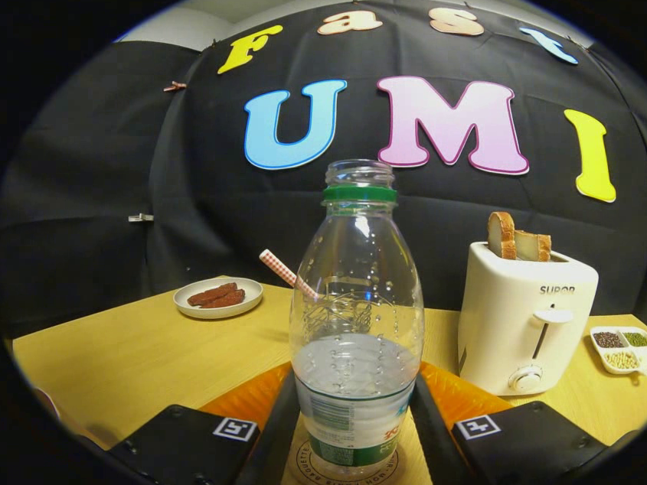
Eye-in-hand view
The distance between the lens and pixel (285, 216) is 649 mm.
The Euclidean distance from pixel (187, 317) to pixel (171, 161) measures 808 mm.
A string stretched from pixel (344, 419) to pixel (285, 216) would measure 598 mm.
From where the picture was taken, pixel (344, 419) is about 85 mm away.
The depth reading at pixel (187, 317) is 421 mm.
